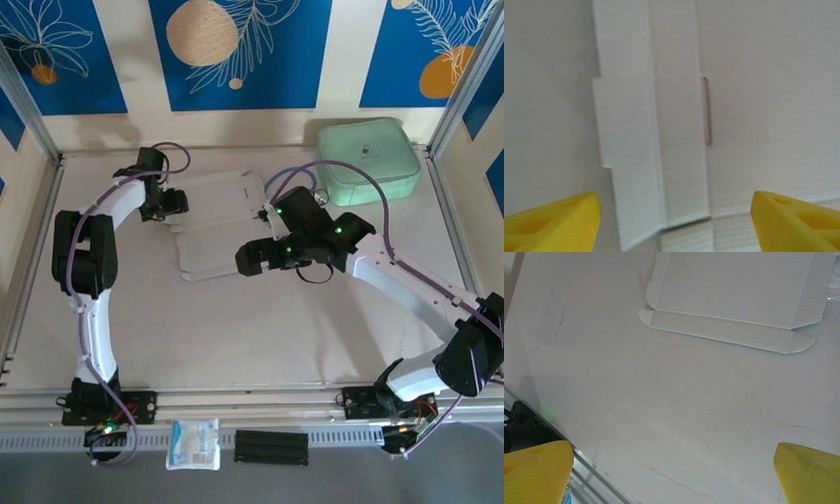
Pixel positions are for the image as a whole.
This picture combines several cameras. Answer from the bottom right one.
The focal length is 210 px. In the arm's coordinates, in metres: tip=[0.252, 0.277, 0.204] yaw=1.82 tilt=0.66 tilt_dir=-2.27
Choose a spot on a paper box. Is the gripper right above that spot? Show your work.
Paper box: at (729, 299)
Going straight down, the gripper lands at: (734, 412)
Offset right in the picture: about -0.003 m
Offset up in the picture: about 0.148 m
Picture right, in the arm's axes = (cos(yaw), sin(yaw)) = (cos(1.82), sin(1.82)) = (-0.247, 0.969)
Picture up, in the arm's axes = (-sin(yaw), cos(yaw)) = (-0.969, -0.247)
Move = offset right * picture right + offset up * picture up = -0.003 * (-0.247, 0.969) + 0.148 * (-0.969, -0.247) = (-0.143, -0.039) m
New position = tip + move = (0.252, 0.277) + (-0.143, -0.039) = (0.109, 0.238) m
Distance to move = sqrt((-0.143)^2 + (-0.039)^2) = 0.148 m
Lined up (within 0.02 m)? 0.148 >= 0.02, so no
